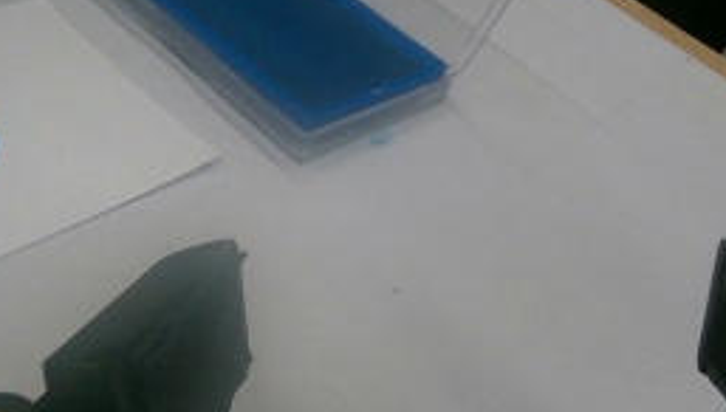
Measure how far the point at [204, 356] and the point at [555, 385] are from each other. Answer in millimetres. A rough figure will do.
129

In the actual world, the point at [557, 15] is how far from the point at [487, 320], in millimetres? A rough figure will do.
259

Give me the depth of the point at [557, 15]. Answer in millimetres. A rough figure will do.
382

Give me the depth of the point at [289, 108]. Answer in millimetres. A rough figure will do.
219

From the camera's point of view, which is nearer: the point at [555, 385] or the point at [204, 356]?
point at [204, 356]

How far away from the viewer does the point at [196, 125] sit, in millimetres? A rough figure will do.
224

